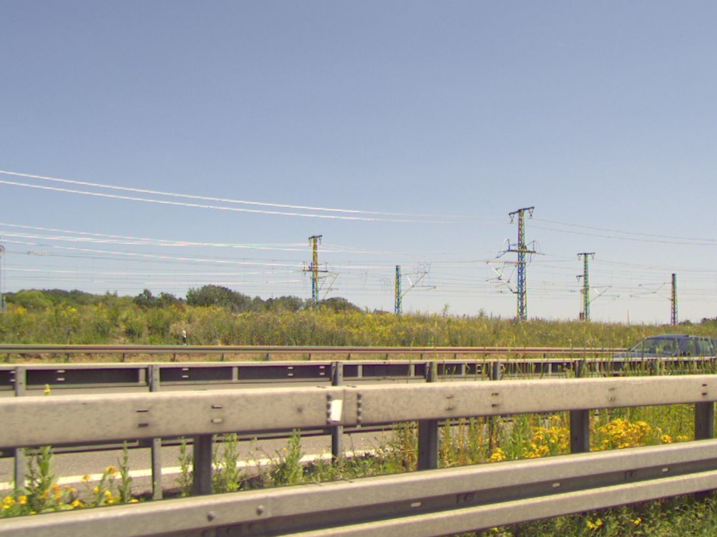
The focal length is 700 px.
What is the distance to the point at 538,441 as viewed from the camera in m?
5.95

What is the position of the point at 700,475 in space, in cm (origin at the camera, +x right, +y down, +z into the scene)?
(225, 132, 461)

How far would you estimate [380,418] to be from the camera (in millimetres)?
3494

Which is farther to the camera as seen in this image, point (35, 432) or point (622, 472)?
point (622, 472)

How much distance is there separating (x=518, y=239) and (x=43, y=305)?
45213 millimetres

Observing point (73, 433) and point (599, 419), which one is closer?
point (73, 433)

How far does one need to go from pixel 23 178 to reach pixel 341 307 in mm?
23468

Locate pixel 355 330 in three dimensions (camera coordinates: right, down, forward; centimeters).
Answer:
(-16, 303, 3491)

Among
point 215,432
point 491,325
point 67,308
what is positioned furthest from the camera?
point 491,325

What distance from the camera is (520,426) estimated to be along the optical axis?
5.95m

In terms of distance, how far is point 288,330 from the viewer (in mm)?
33113

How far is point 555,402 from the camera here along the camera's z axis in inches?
166

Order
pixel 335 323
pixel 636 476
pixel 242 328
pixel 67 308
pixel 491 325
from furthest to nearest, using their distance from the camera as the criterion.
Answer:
1. pixel 491 325
2. pixel 335 323
3. pixel 242 328
4. pixel 67 308
5. pixel 636 476

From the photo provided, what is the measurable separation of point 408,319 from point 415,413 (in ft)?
115

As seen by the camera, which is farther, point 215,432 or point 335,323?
point 335,323

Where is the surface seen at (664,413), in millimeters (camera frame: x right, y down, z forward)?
(3283, 1506, 7520)

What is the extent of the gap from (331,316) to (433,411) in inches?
1289

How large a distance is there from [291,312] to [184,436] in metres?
32.9

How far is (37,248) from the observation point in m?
44.4

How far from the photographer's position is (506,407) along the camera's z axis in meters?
3.99

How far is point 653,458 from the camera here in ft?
14.3

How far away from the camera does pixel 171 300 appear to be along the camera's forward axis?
32.6 meters

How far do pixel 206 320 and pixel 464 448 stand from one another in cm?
2567
